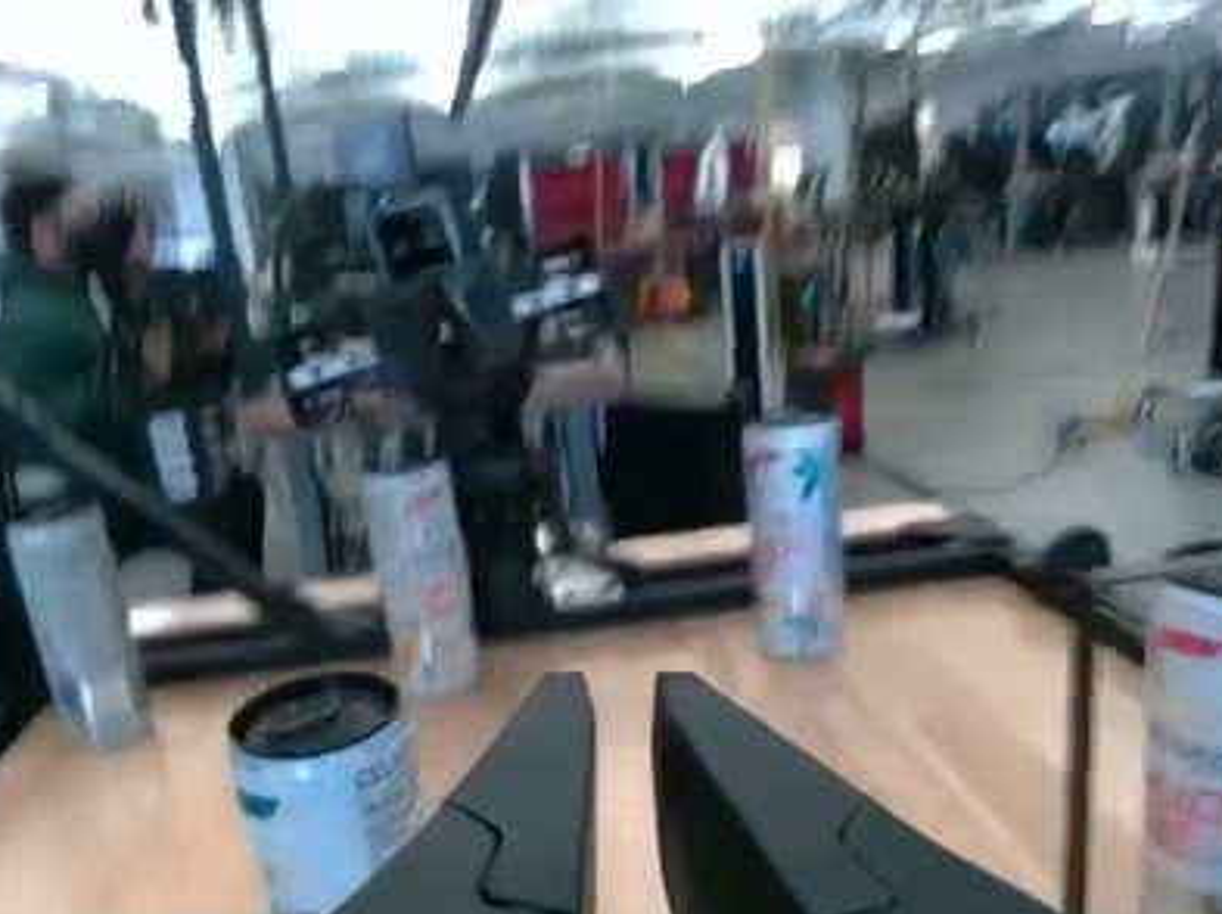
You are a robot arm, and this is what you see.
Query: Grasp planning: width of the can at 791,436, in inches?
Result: 2.0 inches
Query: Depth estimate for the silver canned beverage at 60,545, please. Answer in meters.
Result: 0.616 meters
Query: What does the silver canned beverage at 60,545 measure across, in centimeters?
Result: 5.7 centimeters
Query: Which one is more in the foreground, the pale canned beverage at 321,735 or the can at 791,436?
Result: The pale canned beverage
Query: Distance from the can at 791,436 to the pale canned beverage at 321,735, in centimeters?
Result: 40.4 centimeters
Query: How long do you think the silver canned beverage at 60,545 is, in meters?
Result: 0.193 meters
